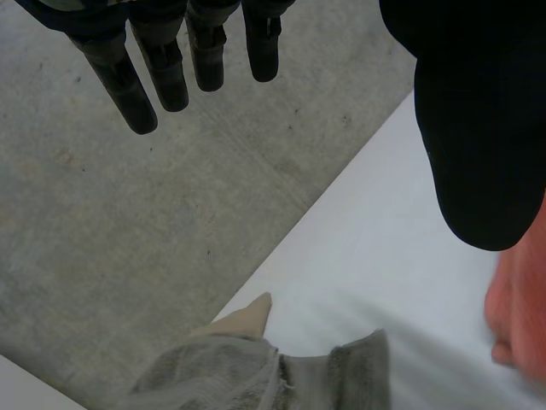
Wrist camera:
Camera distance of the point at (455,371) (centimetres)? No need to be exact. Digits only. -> 24
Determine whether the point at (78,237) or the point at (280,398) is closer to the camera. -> point at (280,398)
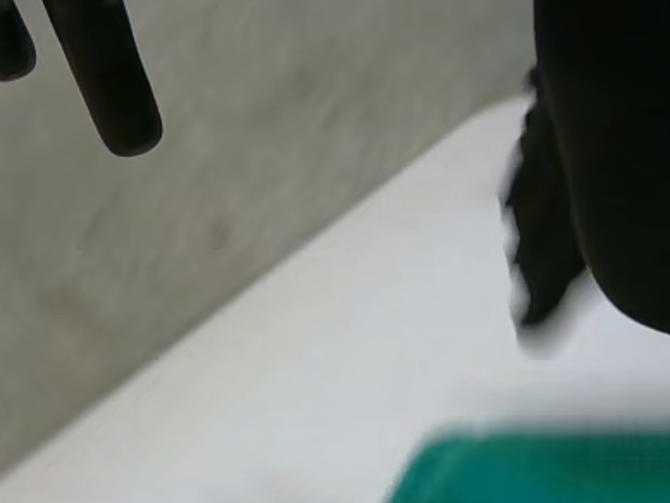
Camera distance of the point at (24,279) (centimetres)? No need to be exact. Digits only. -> 62
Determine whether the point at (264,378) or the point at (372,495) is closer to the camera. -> point at (372,495)
